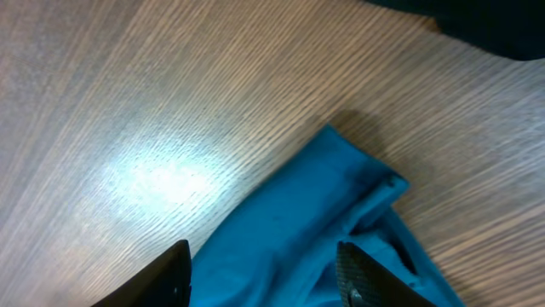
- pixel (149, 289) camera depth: 62 millimeters
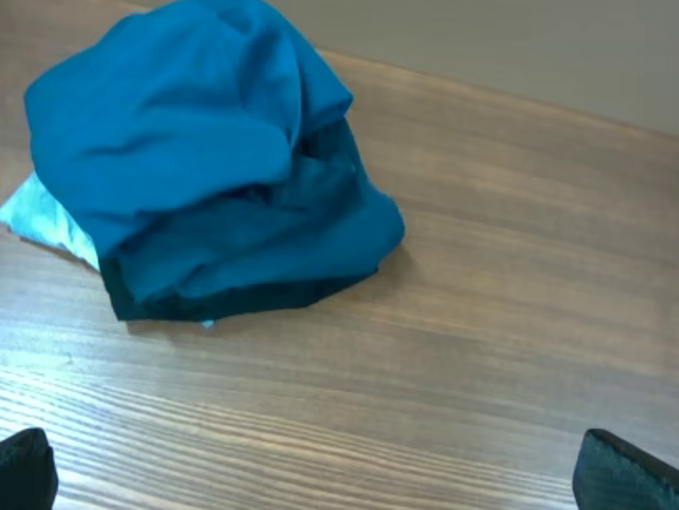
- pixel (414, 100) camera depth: 724 millimeters
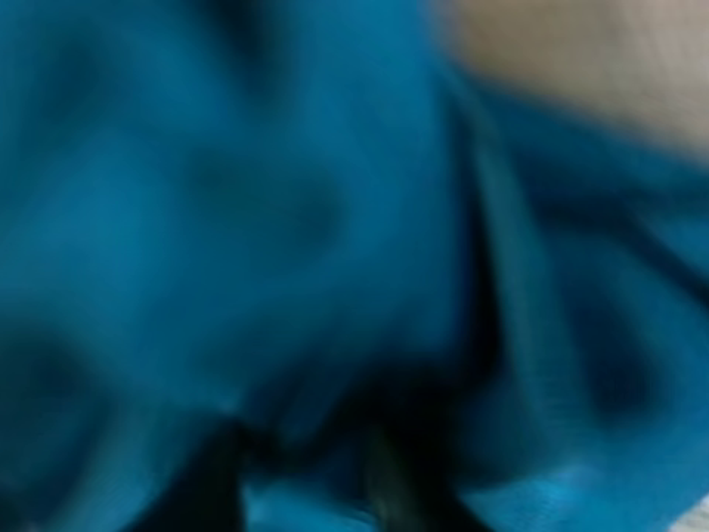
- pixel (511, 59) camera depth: 114 millimeters
